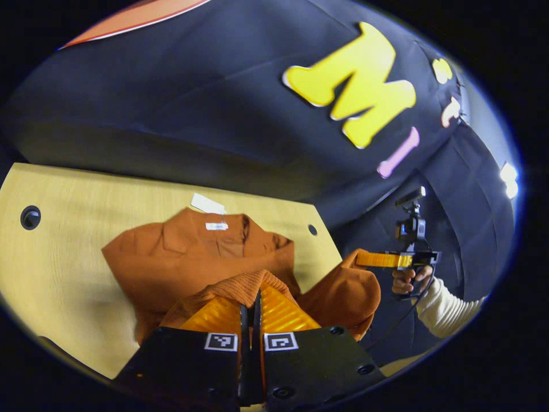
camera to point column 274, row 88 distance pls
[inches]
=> Approx. 10.4 in
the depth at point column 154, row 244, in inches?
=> Approx. 12.2 in
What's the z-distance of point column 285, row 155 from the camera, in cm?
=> Approx. 44.7 cm
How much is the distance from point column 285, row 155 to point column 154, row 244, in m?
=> Approx. 0.386 m
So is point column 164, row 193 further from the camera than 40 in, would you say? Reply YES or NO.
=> NO
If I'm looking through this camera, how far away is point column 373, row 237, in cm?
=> Approx. 92.4 cm
